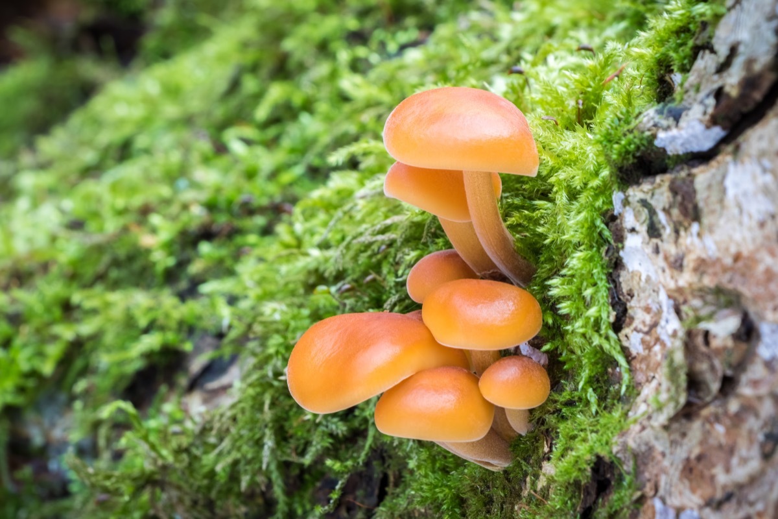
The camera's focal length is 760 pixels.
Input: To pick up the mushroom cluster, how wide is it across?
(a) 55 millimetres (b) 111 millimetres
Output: a
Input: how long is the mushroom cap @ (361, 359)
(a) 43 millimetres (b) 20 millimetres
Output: a
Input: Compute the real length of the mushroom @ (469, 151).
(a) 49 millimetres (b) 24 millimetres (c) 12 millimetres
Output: a
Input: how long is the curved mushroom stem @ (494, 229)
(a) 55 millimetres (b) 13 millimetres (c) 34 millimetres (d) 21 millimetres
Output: c
